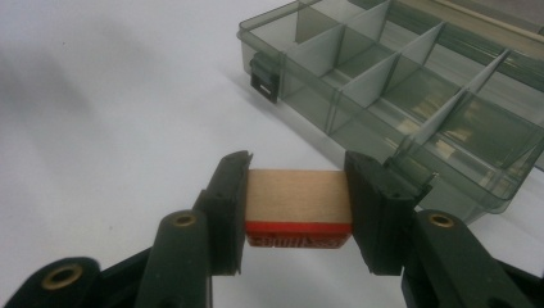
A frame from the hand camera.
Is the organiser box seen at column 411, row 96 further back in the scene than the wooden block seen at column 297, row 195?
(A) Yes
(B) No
A
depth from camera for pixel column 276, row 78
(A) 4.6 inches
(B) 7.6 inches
B
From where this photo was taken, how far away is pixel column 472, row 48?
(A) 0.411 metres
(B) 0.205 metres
B
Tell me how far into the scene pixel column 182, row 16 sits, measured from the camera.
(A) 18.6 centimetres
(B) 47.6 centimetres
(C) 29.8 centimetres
C
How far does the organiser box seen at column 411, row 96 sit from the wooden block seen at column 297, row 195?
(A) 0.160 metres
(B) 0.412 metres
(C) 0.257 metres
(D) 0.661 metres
A
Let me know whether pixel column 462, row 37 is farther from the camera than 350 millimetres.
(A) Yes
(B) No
B
